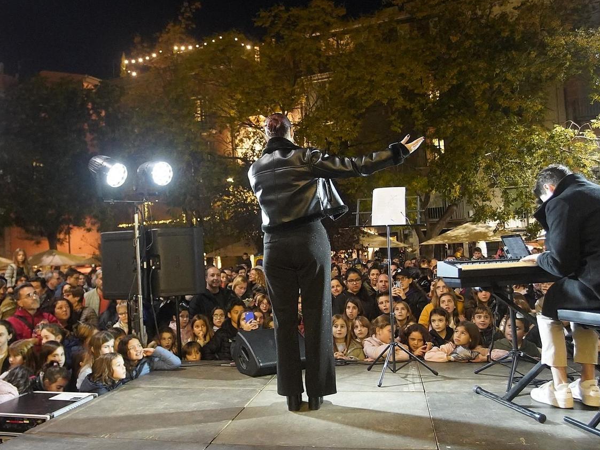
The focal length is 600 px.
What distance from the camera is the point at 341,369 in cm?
541

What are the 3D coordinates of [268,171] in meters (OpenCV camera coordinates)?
(-0.20, -0.34, 3.80)

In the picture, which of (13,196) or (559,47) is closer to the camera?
(559,47)

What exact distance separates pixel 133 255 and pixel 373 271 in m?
4.98

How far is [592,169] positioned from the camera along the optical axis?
16.0 m

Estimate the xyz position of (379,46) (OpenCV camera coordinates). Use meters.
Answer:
(2.08, -4.69, 16.09)

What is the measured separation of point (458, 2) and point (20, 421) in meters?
15.9

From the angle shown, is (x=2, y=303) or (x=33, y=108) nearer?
(x=2, y=303)

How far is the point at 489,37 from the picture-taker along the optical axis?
16619 mm

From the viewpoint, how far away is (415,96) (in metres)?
17.4

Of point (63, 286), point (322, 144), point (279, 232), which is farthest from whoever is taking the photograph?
point (322, 144)

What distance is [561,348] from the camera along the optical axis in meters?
3.85

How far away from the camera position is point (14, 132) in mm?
22717

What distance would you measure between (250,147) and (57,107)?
9.97 meters

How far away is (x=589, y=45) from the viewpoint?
15.8 metres

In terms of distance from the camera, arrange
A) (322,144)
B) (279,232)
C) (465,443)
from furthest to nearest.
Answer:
(322,144)
(279,232)
(465,443)

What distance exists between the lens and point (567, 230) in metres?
3.50

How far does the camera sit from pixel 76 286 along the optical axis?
34.3 feet

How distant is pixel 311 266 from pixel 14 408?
2.32 metres

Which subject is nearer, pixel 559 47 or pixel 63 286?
pixel 63 286

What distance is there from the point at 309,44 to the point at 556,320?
1367 cm

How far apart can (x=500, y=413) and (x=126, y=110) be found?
22.6 m

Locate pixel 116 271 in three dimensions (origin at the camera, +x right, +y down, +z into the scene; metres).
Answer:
(-2.16, 0.55, 6.93)
